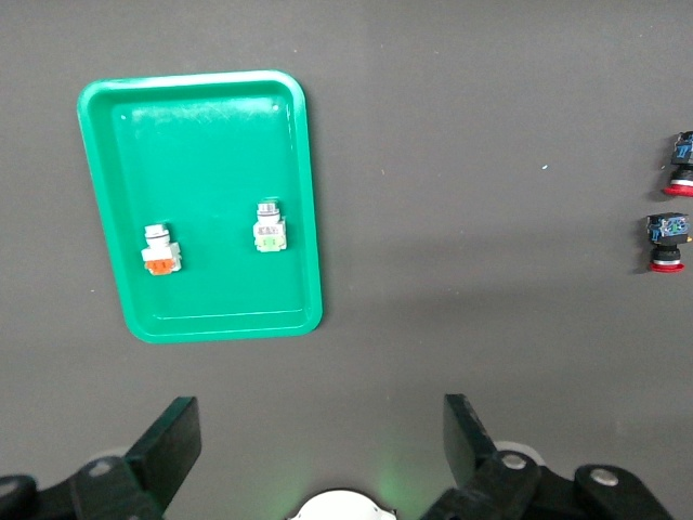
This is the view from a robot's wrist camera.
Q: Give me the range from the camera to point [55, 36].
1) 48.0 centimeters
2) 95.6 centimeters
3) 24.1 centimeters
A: 1)
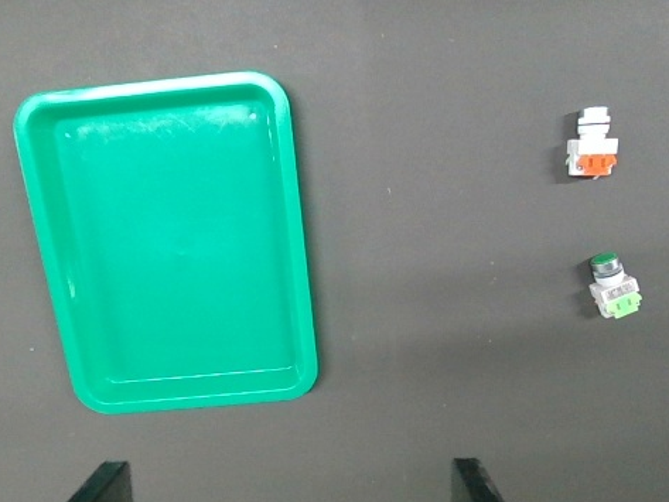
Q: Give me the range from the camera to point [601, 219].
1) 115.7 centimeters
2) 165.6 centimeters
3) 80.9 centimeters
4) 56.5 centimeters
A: 4)
